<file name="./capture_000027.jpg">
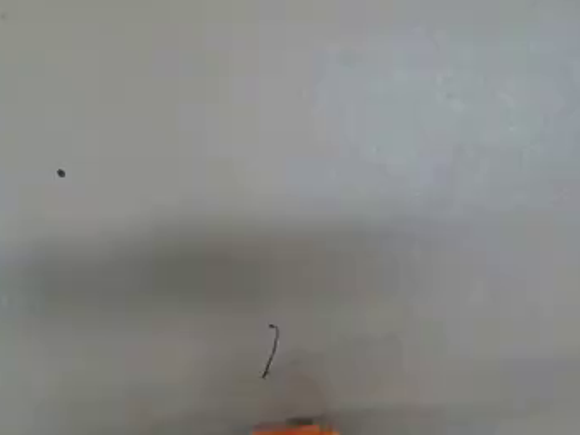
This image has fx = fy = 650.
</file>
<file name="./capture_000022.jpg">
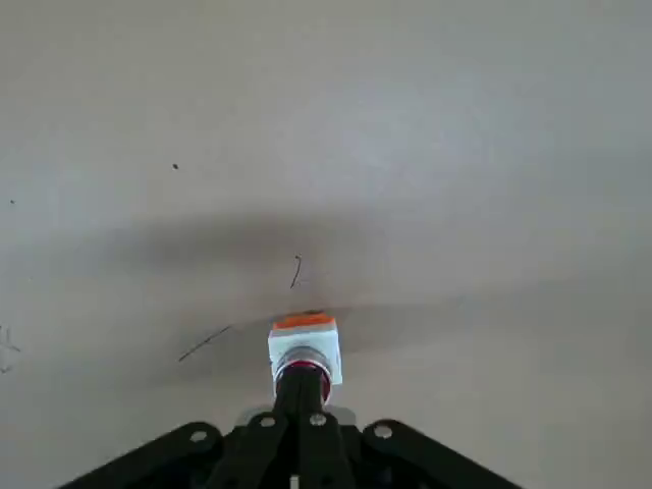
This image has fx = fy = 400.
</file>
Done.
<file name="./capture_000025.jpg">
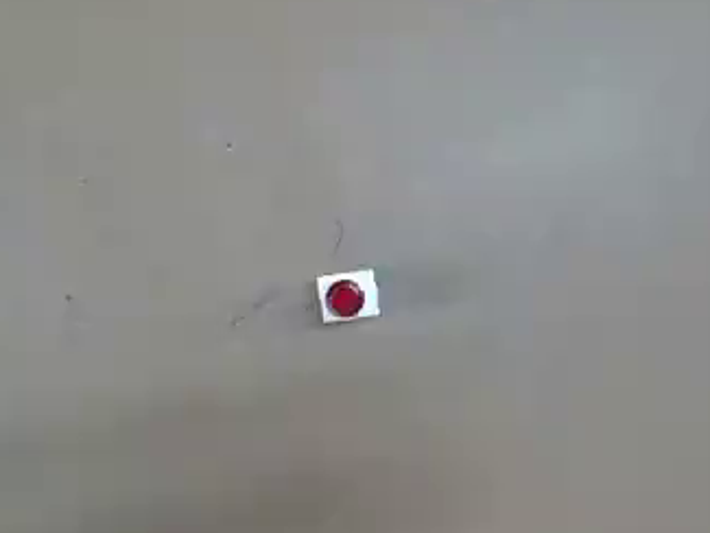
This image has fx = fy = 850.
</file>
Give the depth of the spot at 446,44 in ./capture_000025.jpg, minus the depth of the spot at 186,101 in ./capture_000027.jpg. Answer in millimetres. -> 353 millimetres
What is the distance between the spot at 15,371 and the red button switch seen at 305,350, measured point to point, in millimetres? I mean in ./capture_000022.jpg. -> 202 millimetres
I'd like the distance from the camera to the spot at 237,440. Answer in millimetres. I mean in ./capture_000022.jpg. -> 101 millimetres
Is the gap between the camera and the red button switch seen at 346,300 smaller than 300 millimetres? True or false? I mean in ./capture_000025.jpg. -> false
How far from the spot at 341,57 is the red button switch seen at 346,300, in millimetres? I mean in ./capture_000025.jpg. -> 179 millimetres
